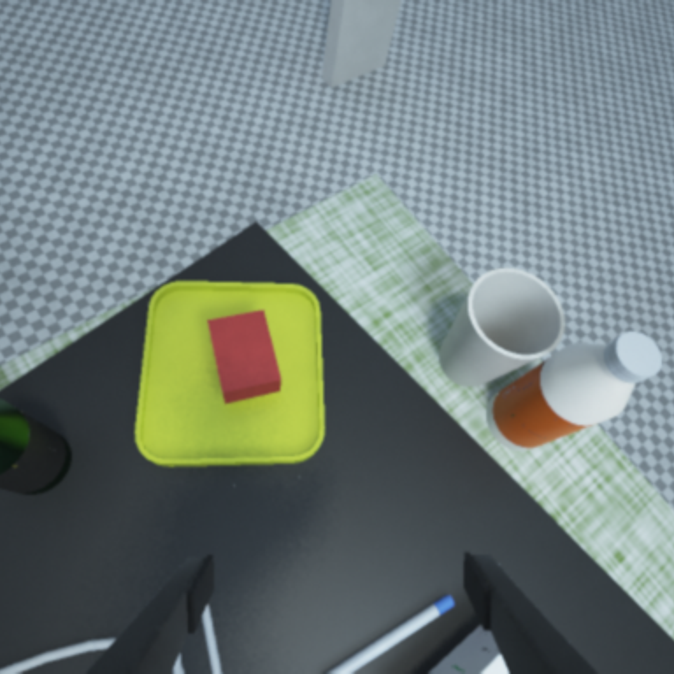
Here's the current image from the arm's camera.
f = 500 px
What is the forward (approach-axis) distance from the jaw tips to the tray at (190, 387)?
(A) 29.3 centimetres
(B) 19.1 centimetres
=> A
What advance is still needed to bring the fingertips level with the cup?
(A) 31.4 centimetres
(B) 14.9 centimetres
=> A
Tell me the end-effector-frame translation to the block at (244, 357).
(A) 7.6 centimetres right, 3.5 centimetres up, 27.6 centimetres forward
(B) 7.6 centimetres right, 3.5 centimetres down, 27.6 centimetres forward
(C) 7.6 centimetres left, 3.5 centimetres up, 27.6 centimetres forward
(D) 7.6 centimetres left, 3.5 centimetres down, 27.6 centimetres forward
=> C
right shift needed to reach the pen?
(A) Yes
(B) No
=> A
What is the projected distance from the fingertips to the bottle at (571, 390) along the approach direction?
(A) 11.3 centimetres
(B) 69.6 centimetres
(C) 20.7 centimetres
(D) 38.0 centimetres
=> C
